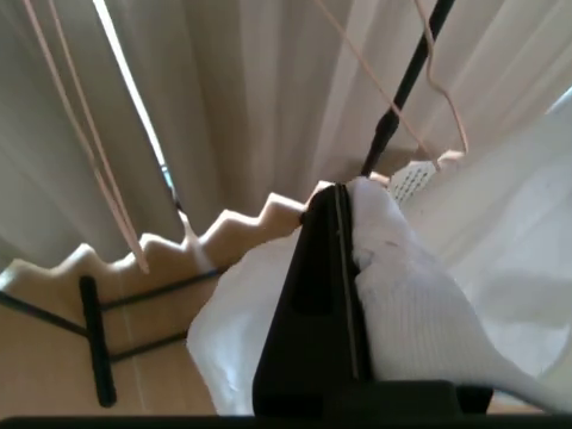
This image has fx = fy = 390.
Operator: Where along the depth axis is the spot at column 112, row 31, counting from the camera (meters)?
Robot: Around 0.644 m.
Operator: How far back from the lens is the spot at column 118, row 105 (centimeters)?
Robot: It's 78.6 cm away.
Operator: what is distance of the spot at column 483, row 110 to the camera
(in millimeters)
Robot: Roughly 1307 mm from the viewpoint.
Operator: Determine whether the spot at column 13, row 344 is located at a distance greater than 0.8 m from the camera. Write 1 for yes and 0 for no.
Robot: 1
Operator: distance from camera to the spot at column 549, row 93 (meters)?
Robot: Close to 1.356 m.
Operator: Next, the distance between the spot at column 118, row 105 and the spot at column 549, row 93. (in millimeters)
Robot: About 1440 mm, straight-line.
